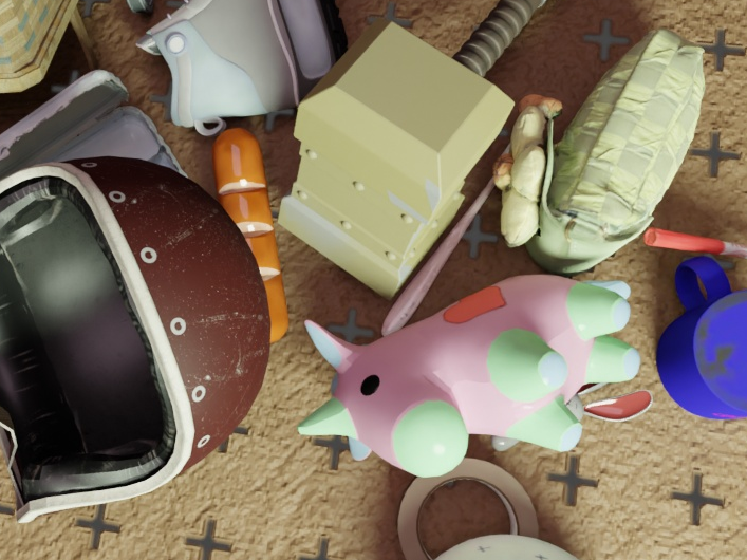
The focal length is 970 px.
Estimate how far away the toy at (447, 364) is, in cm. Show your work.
Edges: (298, 424), (639, 357)
Physical span ~ 23.6 cm
Span in pixels = sqrt((639 - 298)**2 + (424 - 357)**2) = 348 px
Depth = focal length * physical span / span in pixels = 970 * 23.6 / 348 = 65.8 cm
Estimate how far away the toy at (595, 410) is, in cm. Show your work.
Edges: (491, 438), (651, 398)
Physical span ~ 11.6 cm
Span in pixels = sqrt((651 - 491)**2 + (438 - 398)**2) = 165 px
Depth = focal length * physical span / span in pixels = 970 * 11.6 / 165 = 68.2 cm
